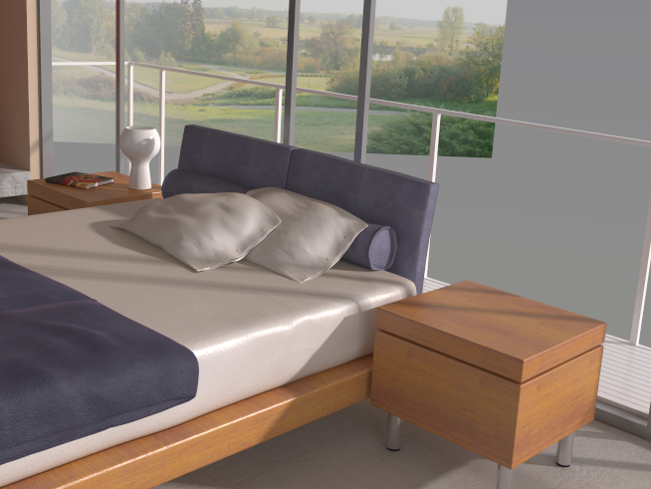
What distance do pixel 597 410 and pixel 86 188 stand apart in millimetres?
2891

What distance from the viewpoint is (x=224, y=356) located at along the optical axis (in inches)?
113

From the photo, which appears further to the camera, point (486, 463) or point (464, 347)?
point (486, 463)

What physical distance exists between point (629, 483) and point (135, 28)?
21343 millimetres

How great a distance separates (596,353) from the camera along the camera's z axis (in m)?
3.20

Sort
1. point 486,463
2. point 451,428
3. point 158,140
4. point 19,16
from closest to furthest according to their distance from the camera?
point 451,428, point 486,463, point 158,140, point 19,16

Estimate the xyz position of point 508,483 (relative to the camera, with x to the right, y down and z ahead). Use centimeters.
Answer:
(62, 81, 302)

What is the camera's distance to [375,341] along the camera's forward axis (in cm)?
327

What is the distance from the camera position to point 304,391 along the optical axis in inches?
123

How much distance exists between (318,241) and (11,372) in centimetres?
149

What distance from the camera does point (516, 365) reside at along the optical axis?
2.85 meters

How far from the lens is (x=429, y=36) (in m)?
23.5

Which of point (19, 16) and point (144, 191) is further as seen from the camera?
point (19, 16)

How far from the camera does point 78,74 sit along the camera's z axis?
2283 cm

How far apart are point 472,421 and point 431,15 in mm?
21527

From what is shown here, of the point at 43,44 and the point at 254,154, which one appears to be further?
the point at 43,44

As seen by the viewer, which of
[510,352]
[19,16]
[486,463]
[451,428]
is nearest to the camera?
[510,352]

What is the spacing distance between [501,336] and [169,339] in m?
1.11

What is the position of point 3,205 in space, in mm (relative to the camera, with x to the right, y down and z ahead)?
(-2441, -296, 6724)

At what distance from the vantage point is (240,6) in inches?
897

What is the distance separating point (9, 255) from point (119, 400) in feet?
4.29

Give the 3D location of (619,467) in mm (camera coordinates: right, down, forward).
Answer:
(1109, 839, 3343)

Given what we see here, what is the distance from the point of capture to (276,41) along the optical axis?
75.8ft
